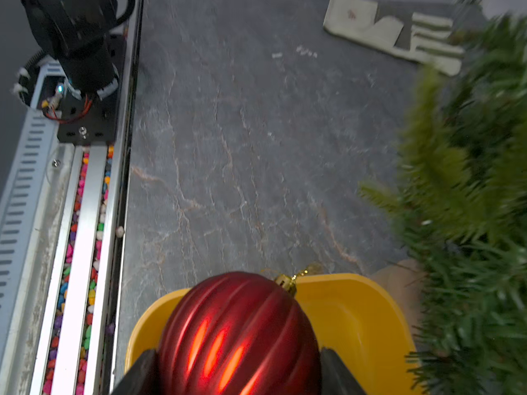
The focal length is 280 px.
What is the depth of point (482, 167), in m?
0.12
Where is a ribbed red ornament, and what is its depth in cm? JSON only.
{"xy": [238, 343], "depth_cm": 7.9}
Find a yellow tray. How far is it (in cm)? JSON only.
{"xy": [359, 324], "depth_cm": 30.0}
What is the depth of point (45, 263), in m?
0.30
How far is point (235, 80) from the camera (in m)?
0.43
